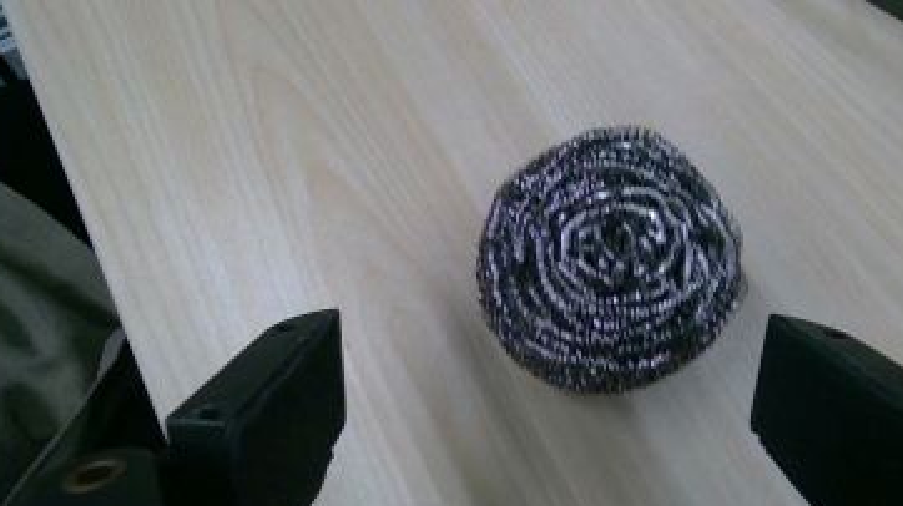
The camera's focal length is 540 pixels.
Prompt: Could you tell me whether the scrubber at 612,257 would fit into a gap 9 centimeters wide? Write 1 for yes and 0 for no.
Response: 1

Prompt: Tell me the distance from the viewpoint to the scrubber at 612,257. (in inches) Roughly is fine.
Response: 4 inches, roughly.

